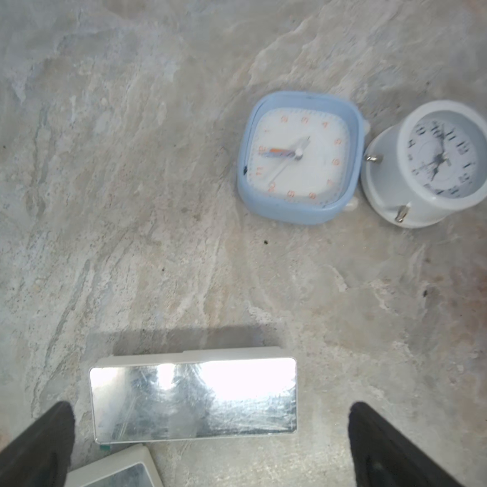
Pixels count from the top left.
**how far left or right do the fingers have to go to be in line with the alarm clock at pixel [301, 150]
(in cm) Digits only. Count right as positive.**
6.5

**how far in front of the tool tip is the alarm clock at pixel [301, 150], along the approach
(in cm) Digits only.**
16.5

**Robot self-check: advance 33 cm in gripper direction; still short of the white round clock at pixel [432, 165]? Yes or no?**
No.

**Identify whether the white round clock at pixel [432, 165] is left or right of the gripper in the image.**
right

